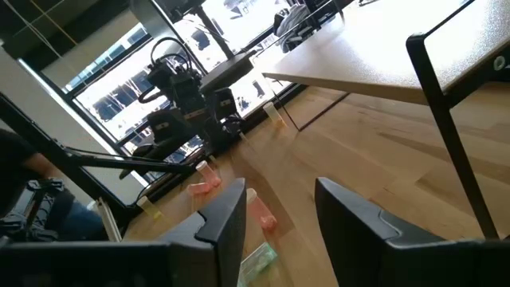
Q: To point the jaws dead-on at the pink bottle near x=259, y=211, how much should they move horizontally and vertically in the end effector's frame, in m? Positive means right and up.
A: (-0.014, -0.189)
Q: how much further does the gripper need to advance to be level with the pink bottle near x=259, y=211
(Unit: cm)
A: 25.3
